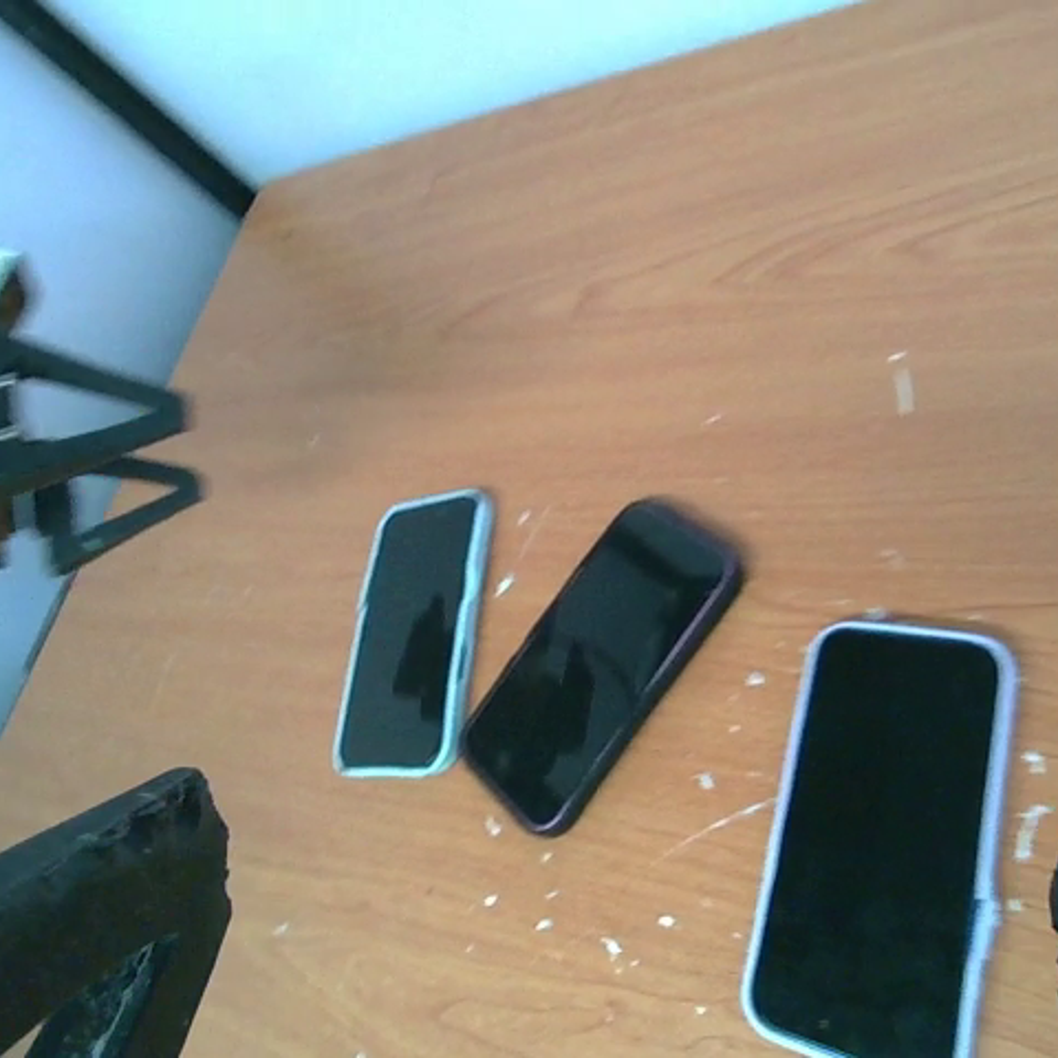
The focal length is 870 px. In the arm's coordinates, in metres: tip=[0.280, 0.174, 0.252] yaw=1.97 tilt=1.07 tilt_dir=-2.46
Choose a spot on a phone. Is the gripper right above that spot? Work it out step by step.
Phone: pixel (880, 913)
Going straight down, the gripper lands at: (982, 941)
Error right in the picture ≈ -0.032 m
Error up in the picture ≈ 0.009 m
Picture right, in the arm's axes = (cos(yaw), sin(yaw)) = (cos(1.97), sin(1.97)) = (-0.389, 0.921)
Picture up, in the arm's axes = (-sin(yaw), cos(yaw)) = (-0.921, -0.389)
Move = error right × picture right + error up × picture up = -0.032 × (-0.389, 0.921) + 0.009 × (-0.921, -0.389) = (0.004, -0.033) m
Target = tip + move = (0.280, 0.174) + (0.004, -0.033) = (0.284, 0.141) m
Length of the move = √(0.004² + (-0.033)²) = 0.033 m
Lined up (within 0.02 m)? 0.033 ≥ 0.02, so no
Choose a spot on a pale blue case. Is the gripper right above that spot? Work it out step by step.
Pale blue case: pixel (988, 904)
Going straight down, the gripper lands at: (982, 941)
Error right in the picture ≈ 0.003 m
Error up in the picture ≈ 0.011 m
Picture right, in the arm's axes = (cos(yaw), sin(yaw)) = (cos(1.97), sin(1.97)) = (-0.389, 0.921)
Picture up, in the arm's axes = (-sin(yaw), cos(yaw)) = (-0.921, -0.389)
Move = error right × picture right + error up × picture up = 0.003 × (-0.389, 0.921) + 0.011 × (-0.921, -0.389) = (-0.011, -0.002) m
Target = tip + move = (0.280, 0.174) + (-0.011, -0.002) = (0.269, 0.172) m
Length of the move = √((-0.011)² + (-0.002)²) = 0.011 m
Lined up (within 0.02 m)? 0.011 < 0.02, so yes
